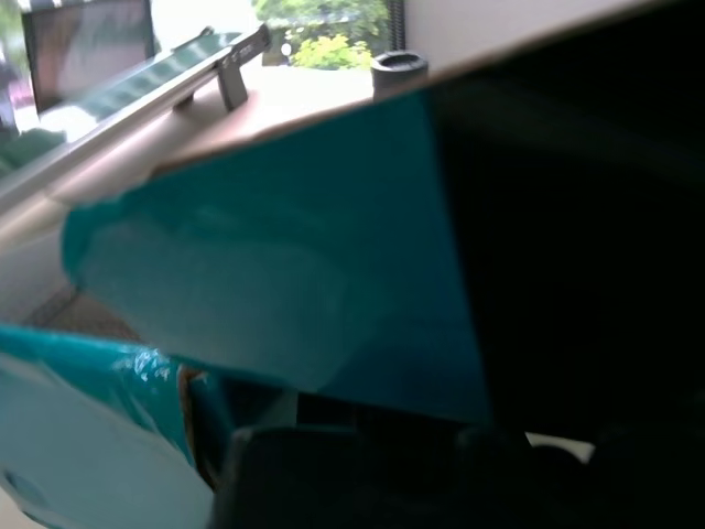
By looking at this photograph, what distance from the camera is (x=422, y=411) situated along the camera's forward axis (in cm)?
6.6

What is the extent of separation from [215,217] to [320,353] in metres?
0.026

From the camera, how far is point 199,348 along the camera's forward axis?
0.260 feet

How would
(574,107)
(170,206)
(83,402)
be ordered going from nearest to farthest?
(574,107) < (170,206) < (83,402)

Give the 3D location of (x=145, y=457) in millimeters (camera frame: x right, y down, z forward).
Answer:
(-44, 43, 95)

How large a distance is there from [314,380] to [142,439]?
0.047 m

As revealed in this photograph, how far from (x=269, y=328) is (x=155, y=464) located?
50mm

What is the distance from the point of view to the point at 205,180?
0.063 meters

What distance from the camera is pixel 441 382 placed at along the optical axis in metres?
0.063

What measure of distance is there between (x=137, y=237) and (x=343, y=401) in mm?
44

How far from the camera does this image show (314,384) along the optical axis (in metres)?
0.072

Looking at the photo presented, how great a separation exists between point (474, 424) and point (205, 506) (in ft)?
0.200

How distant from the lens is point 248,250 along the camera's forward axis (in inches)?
2.57

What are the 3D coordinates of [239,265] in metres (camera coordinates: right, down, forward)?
(-0.017, 0.000, 0.067)

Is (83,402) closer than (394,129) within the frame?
No

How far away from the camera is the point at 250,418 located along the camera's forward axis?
80 millimetres

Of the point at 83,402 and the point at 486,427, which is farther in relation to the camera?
the point at 83,402

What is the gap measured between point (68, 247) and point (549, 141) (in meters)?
0.084

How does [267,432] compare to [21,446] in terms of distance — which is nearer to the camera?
[267,432]

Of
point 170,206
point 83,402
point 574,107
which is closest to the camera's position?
point 574,107

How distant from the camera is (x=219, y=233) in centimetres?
6.5

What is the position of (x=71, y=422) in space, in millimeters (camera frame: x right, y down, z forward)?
(-66, 38, 103)

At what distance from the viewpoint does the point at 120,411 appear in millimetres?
93
